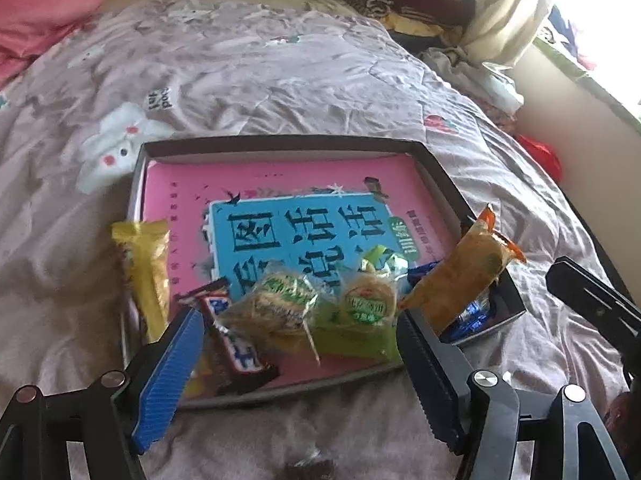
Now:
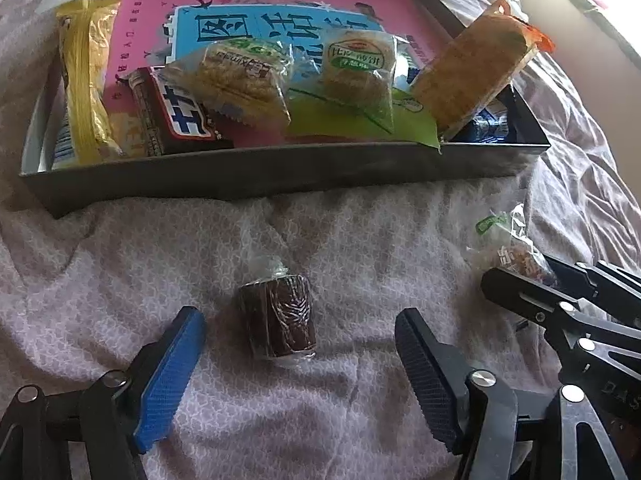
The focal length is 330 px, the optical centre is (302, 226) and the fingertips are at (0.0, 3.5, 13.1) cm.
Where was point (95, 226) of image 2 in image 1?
[184, 427]
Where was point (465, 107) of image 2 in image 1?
[449, 318]
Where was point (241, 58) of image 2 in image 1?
[280, 310]
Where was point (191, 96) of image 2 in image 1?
[244, 332]
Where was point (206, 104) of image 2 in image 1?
[256, 338]
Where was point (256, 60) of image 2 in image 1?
[291, 310]
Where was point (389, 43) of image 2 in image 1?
[390, 286]
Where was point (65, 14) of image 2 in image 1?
[123, 240]
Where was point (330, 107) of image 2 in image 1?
[347, 341]
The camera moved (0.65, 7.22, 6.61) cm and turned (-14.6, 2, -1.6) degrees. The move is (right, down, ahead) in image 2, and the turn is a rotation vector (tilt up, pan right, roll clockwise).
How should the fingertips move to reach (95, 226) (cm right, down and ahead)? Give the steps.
Same point in image 1: (184, 427)
Lens distortion: too large to triangulate
Depth by eye ≈ 11.3 cm
Right of the camera ≈ -8.3 cm
Down from the camera ≈ 0.0 cm
Offset = (right, down, depth) − fingertips = (-8.3, 0.0, 11.3) − (0.0, 3.5, 13.1) = (-8.3, -3.5, -1.8) cm
Would closing now pinch that exact spot? no
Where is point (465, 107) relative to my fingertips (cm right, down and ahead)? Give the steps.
Same point in image 1: (449, 318)
Lens distortion: too large to triangulate
Depth by eye ≈ 14.9 cm
Right of the camera ≈ 8.5 cm
Down from the camera ≈ -6.2 cm
Offset = (right, down, depth) − fingertips = (8.5, -6.2, 14.9) − (0.0, 3.5, 13.1) = (8.5, -9.7, 1.8) cm
Would closing now pinch that exact spot? no
